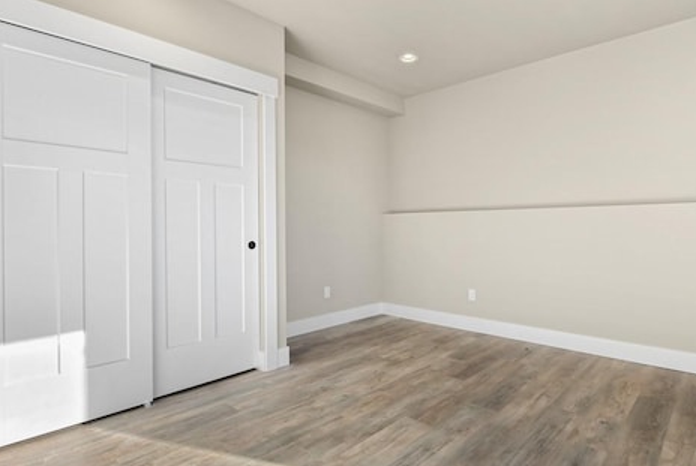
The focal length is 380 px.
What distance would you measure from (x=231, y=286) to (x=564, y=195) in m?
3.08

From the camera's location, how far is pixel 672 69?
2.76m

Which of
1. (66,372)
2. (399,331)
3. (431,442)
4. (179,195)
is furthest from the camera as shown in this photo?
(399,331)

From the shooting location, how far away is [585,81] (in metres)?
3.26

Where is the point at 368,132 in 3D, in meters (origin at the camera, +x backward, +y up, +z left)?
(-4.77, 1.27, -0.29)

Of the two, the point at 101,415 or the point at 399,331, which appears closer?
the point at 101,415

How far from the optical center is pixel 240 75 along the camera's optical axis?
2.91m

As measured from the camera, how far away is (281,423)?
7.47 feet

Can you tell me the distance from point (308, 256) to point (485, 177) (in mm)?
2126

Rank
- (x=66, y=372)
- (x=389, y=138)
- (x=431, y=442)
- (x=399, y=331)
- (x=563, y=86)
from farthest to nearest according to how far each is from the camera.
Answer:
(x=389, y=138), (x=399, y=331), (x=563, y=86), (x=66, y=372), (x=431, y=442)

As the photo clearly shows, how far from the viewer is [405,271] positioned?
470cm

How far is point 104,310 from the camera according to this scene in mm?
2438

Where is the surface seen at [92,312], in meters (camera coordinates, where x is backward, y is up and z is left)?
(-2.40, -0.45, 1.43)

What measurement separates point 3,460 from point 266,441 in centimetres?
121

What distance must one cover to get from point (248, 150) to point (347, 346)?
1.95m

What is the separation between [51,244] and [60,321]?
16.5 inches

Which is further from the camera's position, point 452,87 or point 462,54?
point 452,87

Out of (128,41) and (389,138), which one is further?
(389,138)

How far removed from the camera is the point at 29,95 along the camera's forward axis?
2193 mm

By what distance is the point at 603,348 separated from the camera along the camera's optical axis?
3069 mm

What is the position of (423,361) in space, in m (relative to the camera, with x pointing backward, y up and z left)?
(-3.14, -1.07, -0.65)

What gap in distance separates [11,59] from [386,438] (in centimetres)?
274

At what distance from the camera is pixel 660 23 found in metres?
2.74
